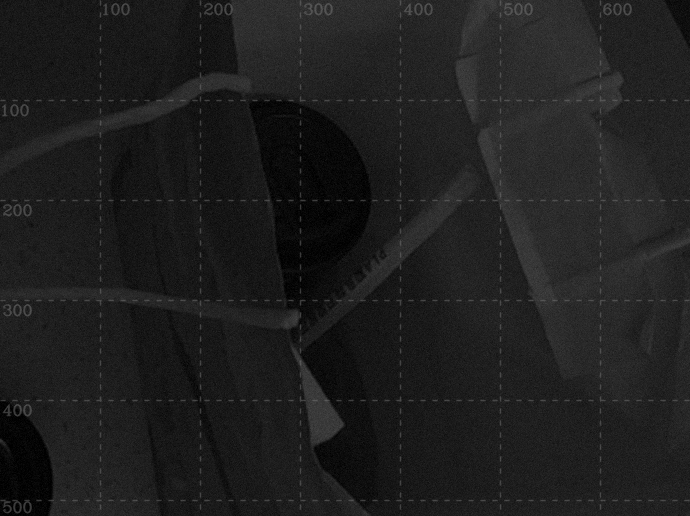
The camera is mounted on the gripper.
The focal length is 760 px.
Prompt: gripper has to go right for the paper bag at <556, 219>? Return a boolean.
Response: True

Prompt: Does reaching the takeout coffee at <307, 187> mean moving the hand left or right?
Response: Left

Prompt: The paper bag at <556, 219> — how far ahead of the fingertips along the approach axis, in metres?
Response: 0.176 m

